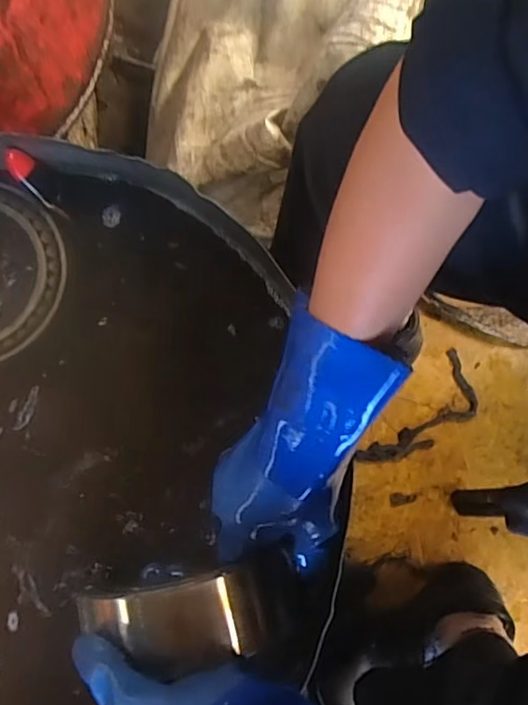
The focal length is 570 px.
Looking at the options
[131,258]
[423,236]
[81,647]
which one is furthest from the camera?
[131,258]

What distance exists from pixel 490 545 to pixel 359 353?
542 millimetres

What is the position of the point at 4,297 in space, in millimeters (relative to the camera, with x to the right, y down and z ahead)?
(-227, -47, 503)

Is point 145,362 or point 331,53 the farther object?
point 331,53

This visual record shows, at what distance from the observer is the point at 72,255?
0.50 metres

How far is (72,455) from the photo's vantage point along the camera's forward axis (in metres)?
0.46

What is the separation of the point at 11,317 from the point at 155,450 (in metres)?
0.18

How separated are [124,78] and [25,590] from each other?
31.02 inches

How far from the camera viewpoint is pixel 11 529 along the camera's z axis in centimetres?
44.9

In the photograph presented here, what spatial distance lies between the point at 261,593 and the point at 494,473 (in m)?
0.48

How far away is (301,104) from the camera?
576 mm

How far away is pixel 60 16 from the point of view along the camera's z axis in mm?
600

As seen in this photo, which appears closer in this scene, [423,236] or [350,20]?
[423,236]

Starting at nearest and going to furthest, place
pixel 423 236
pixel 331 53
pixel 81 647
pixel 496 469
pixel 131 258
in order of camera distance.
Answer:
pixel 423 236 < pixel 81 647 < pixel 131 258 < pixel 331 53 < pixel 496 469

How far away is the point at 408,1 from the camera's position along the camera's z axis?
0.52 metres

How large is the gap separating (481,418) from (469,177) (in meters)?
0.57

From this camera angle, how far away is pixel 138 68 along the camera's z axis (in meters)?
0.92

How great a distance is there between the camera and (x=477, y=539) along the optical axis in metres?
0.75

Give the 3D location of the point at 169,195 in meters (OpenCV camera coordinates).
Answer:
(-0.084, -0.138, 0.512)

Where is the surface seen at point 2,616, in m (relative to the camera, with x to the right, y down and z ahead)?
(-0.202, 0.204, 0.433)

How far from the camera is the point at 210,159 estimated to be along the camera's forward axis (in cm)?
65.5

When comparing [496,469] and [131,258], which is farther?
[496,469]

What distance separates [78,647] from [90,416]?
176 mm
